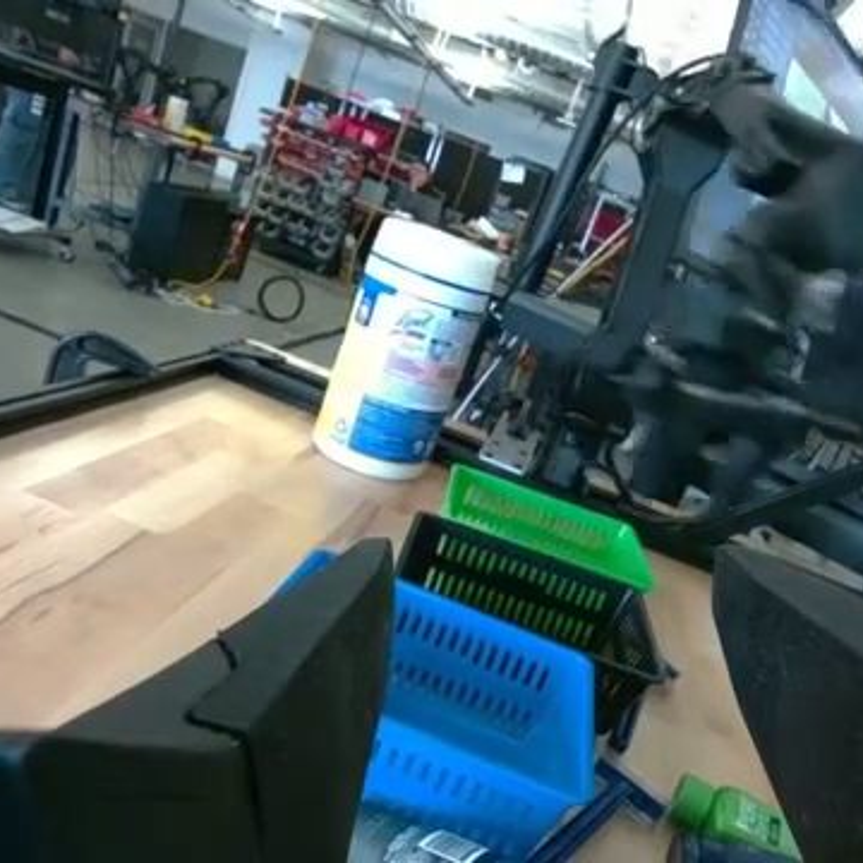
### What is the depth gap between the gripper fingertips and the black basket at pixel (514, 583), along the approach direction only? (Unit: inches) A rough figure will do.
I'd say 13 inches.

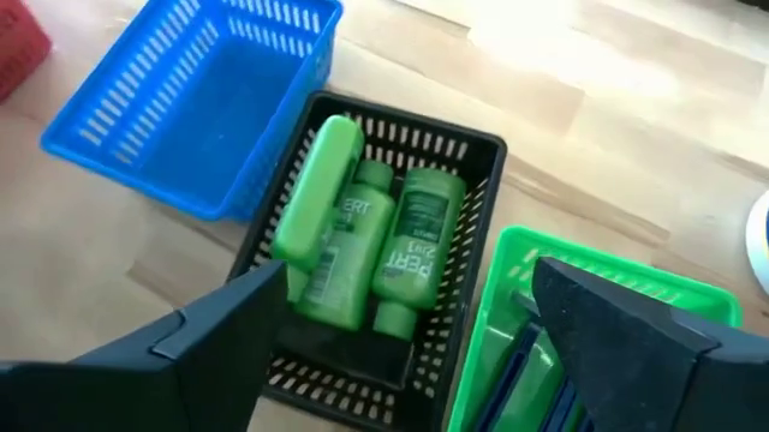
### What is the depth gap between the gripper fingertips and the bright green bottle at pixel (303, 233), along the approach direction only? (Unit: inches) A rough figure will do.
I'd say 3 inches.

